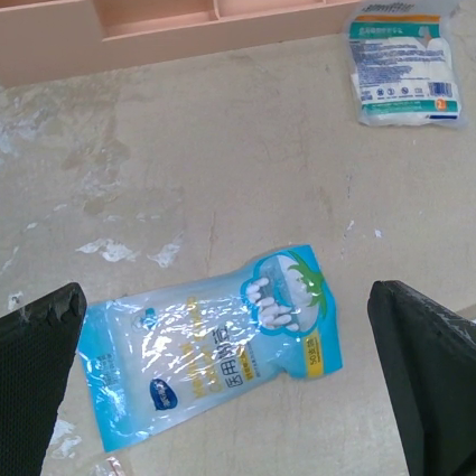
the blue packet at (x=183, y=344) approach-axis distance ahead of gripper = 6.8 centimetres
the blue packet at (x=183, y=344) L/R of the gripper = left
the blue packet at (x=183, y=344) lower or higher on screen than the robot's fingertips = lower
